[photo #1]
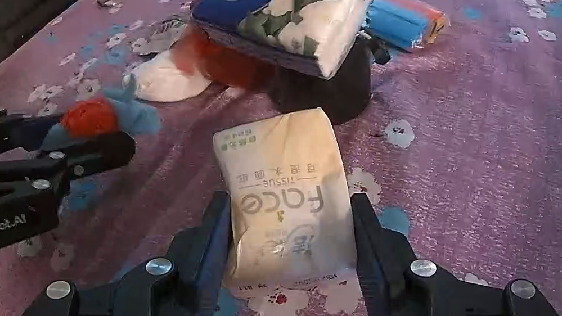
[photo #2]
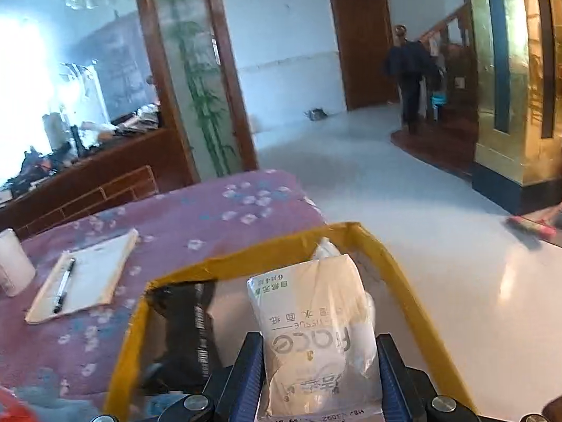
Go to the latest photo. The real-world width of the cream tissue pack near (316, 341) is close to 4.1 centimeters.
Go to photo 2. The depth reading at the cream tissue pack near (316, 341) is 11.1 centimeters.
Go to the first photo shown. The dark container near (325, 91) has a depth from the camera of 17.8 centimeters.
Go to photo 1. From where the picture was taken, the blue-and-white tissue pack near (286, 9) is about 13.6 centimeters away.
